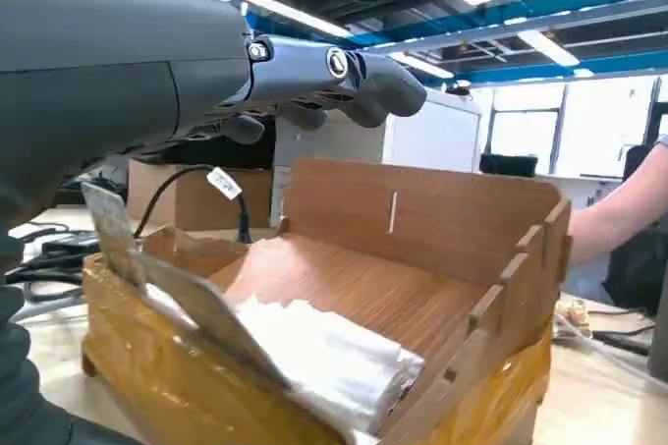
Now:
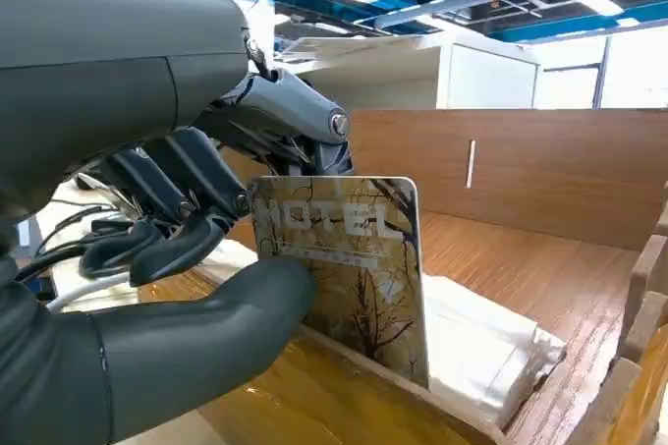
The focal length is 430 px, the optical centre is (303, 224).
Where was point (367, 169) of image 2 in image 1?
[302, 211]
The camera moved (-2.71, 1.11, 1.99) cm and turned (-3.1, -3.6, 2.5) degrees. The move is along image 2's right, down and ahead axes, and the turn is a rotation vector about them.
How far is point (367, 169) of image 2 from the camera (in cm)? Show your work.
Same point in image 1: (302, 211)
Lens distortion: small
Without the rotation = (302, 211) rotated by (3.1, 3.6, -2.5) degrees = (328, 187)
Disparity in x = 328 − 367 = -39 px
Pixels from centre = 328 − 303 = 25 px
Depth = (focal length × move right − pixels from centre × move ahead) / disparity = (430 × (-2.71) − 25 × 1.99) / (-39) = (-1165.3 − 49.75) / (-39) = -1215.05 / (-39) = 31.2 cm
